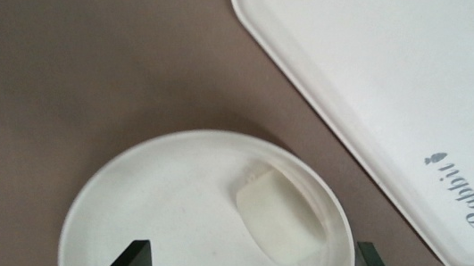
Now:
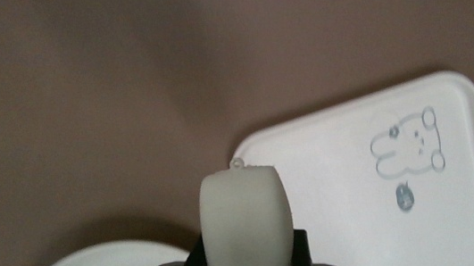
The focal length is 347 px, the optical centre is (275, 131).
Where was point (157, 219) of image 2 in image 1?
[177, 118]
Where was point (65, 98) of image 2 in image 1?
[5, 7]
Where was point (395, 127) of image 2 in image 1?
out of view
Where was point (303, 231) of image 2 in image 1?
on the gripper
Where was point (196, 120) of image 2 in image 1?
out of view
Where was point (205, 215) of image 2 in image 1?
moved
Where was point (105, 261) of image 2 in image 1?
[138, 188]
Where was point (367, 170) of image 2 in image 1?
out of view
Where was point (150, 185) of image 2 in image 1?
[150, 78]
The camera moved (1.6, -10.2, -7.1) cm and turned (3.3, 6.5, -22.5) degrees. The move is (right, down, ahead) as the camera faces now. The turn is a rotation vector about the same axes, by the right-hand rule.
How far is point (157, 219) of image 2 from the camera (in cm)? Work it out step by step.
In image 1: (177, 118)
Lens distortion: small
Corrected for the turn = (177, 118) rotated by (-3.3, -6.5, 22.5) degrees = (144, 92)
Shift in y = 92 − 219 = -127 px
Pixels from centre = 92 − 131 = -39 px
Depth = (focal length × move down − pixels from centre × move ahead) ÷ shift = (347 × (-10.2) − (-39) × (-7.1)) ÷ (-127) = (-3539.4 − 276.9) ÷ (-127) = -3816.3 ÷ (-127) = 30.0 cm
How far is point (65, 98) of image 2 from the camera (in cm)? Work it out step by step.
In image 1: (5, 7)
Lens distortion: small
Corrected for the turn = (5, 7) rotated by (-3.3, -6.5, 22.5) degrees = (17, -88)
Shift in y = -88 − 98 = -186 px
Pixels from centre = -88 − 131 = -219 px
Depth = (focal length × move down − pixels from centre × move ahead) ÷ shift = (347 × (-10.2) − (-219) × (-7.1)) ÷ (-186) = (-3539.4 − 1554.9) ÷ (-186) = -5094.3 ÷ (-186) = 27.4 cm
